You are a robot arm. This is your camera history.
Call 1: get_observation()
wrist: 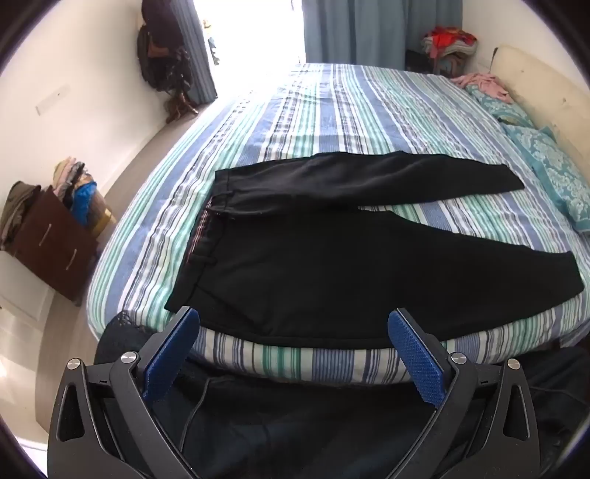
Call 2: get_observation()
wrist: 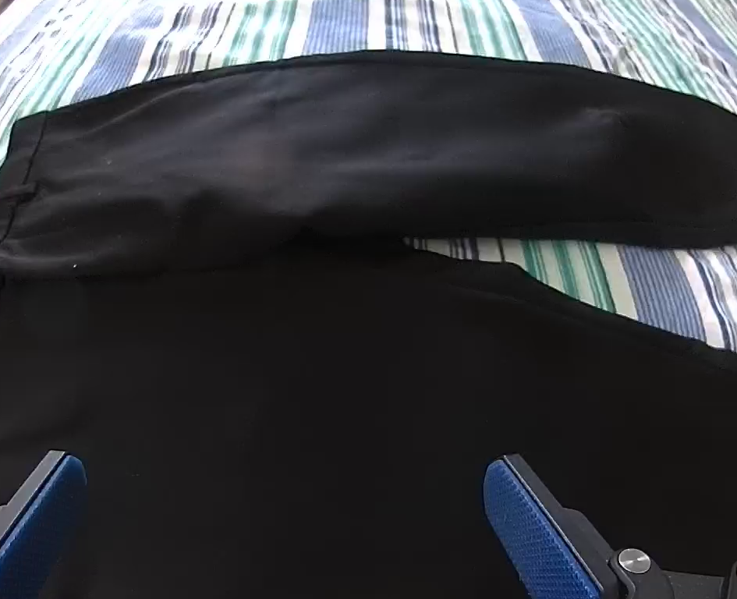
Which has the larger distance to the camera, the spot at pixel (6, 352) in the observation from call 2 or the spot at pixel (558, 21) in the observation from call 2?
the spot at pixel (558, 21) in the observation from call 2
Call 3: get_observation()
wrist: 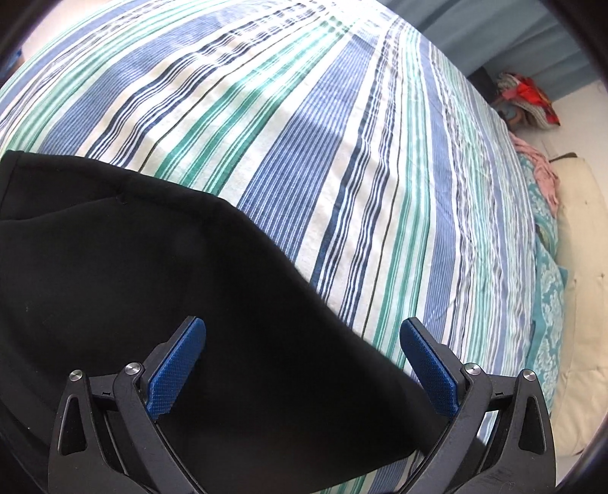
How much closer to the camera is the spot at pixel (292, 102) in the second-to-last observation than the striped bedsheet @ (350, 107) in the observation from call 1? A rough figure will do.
416 millimeters
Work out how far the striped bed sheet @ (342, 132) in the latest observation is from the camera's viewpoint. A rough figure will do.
212 millimeters
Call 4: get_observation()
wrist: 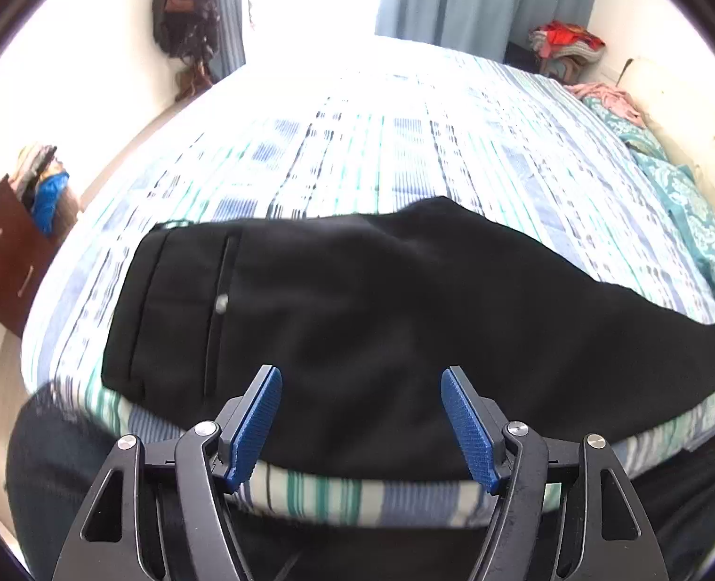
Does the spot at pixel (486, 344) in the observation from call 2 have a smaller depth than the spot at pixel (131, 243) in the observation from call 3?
no
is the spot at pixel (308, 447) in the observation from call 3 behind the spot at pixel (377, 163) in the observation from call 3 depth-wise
no
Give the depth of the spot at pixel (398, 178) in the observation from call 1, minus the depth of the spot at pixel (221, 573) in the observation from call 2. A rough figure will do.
250 millimeters
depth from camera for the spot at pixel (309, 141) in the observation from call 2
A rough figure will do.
270 millimeters
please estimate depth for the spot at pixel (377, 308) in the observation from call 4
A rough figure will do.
221 millimeters
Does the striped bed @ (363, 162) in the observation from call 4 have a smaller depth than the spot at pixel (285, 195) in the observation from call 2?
no
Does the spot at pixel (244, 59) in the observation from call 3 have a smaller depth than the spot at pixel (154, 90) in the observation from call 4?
yes
